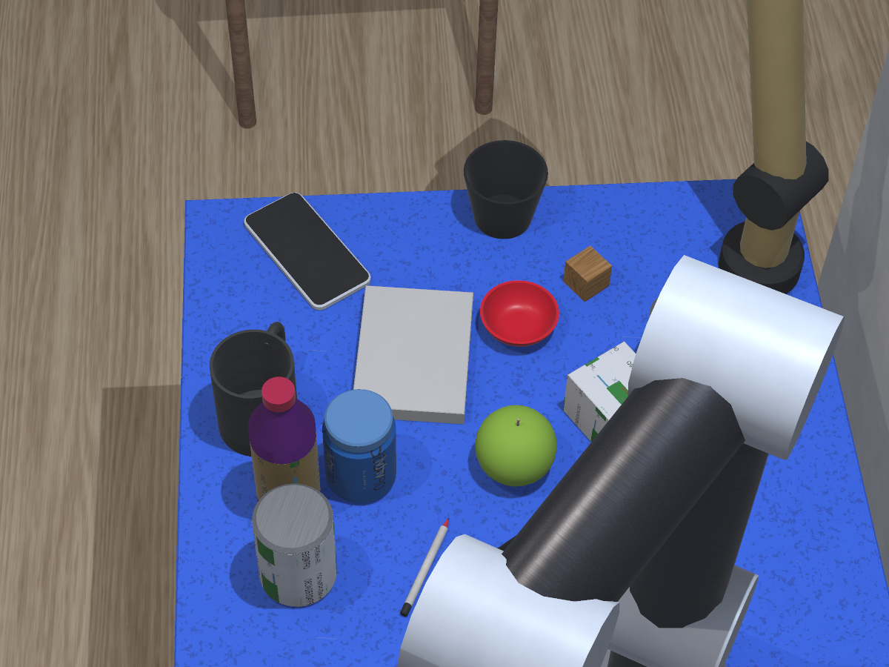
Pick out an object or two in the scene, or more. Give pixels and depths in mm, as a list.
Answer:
- bowl [519, 313]: 1921 mm
- can [295, 545]: 1631 mm

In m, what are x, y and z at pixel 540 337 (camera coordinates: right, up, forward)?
(0.099, -0.004, 1.873)

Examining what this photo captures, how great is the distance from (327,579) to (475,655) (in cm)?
53.7

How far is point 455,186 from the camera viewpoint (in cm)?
282.9

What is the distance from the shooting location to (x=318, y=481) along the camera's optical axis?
1.755m

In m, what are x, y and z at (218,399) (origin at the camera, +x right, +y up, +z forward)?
(-0.220, -0.064, 1.760)

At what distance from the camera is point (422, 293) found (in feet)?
6.279

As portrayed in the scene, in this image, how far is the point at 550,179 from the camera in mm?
2841

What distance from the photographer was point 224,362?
1791 millimetres

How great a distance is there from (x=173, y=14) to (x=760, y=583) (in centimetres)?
169.4

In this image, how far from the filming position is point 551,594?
3.908 ft

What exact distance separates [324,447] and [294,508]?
0.329ft

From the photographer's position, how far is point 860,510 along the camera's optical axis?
178.9 cm

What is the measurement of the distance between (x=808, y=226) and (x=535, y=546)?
5.554 ft

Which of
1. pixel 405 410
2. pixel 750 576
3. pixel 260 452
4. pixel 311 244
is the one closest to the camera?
pixel 750 576

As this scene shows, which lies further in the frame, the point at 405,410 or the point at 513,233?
the point at 513,233

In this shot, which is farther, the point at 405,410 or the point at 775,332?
the point at 405,410

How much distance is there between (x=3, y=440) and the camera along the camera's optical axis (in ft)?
8.334
